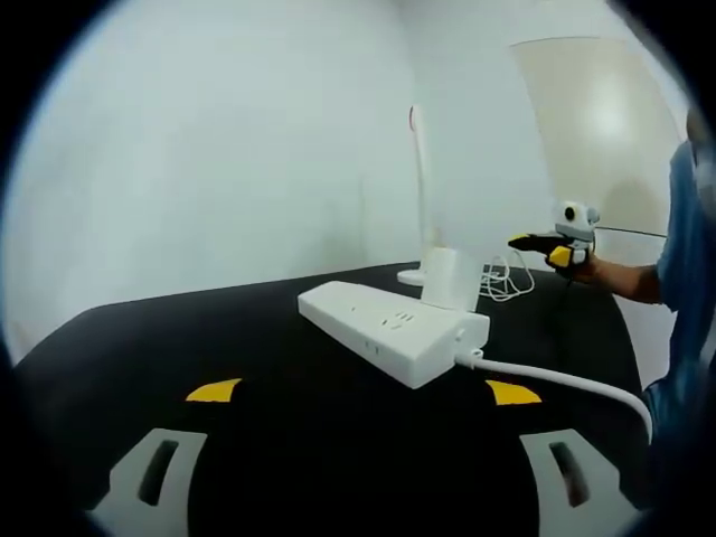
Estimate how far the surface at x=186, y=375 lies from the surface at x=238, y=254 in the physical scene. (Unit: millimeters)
439 millimeters

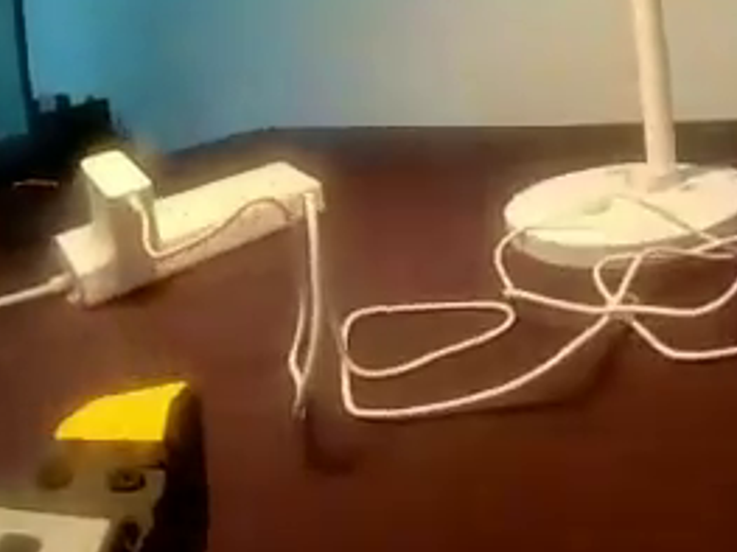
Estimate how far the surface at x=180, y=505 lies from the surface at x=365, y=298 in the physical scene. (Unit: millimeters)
215 millimeters

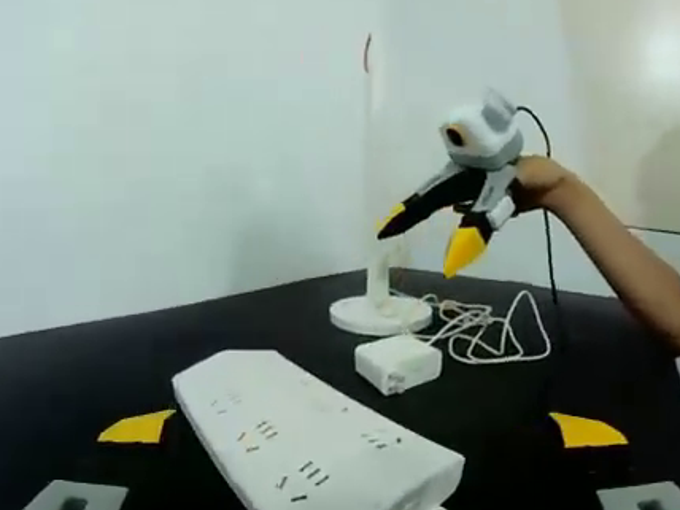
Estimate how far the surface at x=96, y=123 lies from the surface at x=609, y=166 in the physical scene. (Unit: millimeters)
922 millimeters

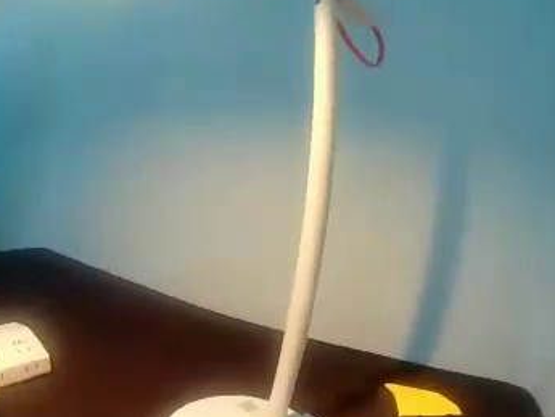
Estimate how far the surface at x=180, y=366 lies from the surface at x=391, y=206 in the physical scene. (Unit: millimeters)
359 millimeters

